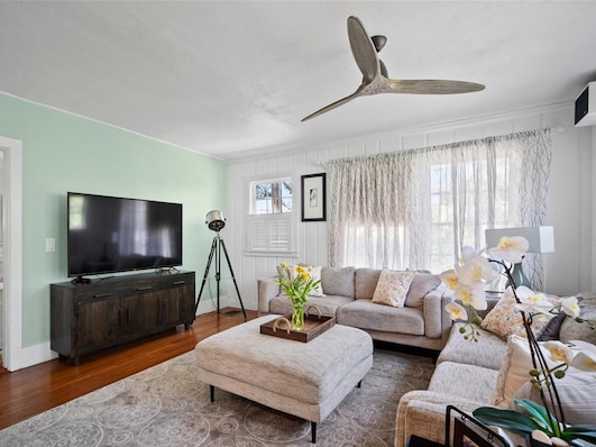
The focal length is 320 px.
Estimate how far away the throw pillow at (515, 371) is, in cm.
120.8
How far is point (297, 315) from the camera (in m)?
2.570
